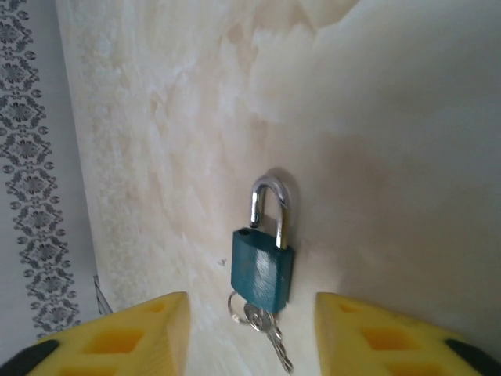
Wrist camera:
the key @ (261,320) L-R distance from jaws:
4 millimetres to the right
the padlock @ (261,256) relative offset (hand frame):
3 millimetres to the right / 5 millimetres up / 19 millimetres forward
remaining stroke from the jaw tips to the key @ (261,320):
25 millimetres
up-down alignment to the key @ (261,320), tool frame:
34 millimetres down
